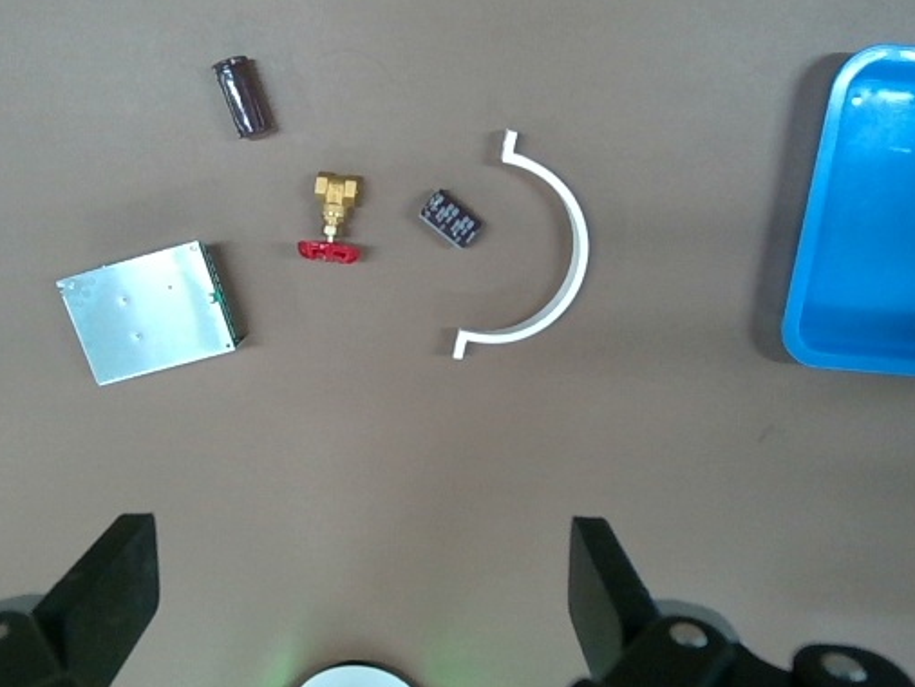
> For a student exercise: find the displacement, in the gripper frame, from the fingertips to the small dark component at pixel [443, 212]. Measure in cm.
Right 4.0 cm, then up 9.1 cm, then forward 42.6 cm
